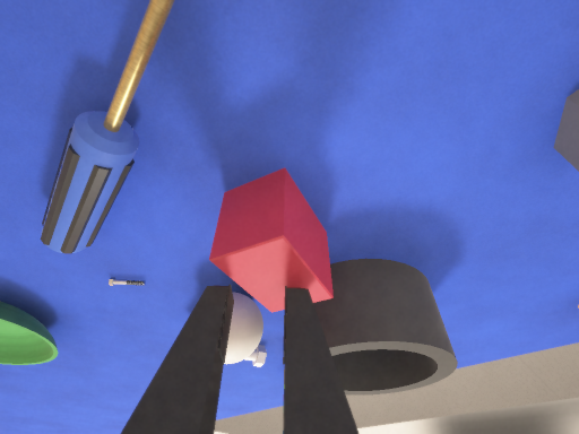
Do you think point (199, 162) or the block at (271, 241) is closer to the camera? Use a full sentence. In the comparison between point (199, 162) and the block at (271, 241), the closer to the camera is the block at (271, 241).
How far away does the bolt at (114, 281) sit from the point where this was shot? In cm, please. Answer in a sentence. The distance between the camera and the bolt at (114, 281) comes out to 19.0 centimetres.
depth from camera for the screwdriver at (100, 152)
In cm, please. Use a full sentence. Relative to the camera, the screwdriver at (100, 152) sits at a depth of 10.0 centimetres.
